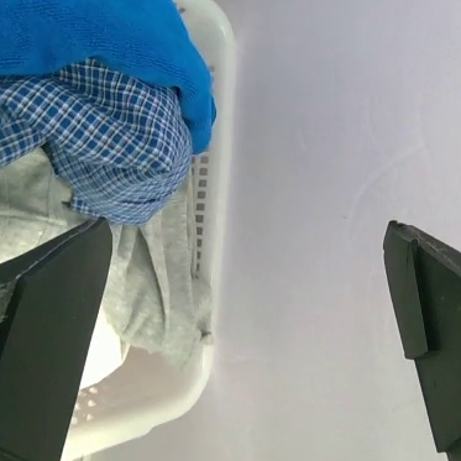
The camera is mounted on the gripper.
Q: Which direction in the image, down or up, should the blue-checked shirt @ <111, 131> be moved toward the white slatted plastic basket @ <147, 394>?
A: down
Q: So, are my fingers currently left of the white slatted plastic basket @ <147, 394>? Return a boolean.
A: false
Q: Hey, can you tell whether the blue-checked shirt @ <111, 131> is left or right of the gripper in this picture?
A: left
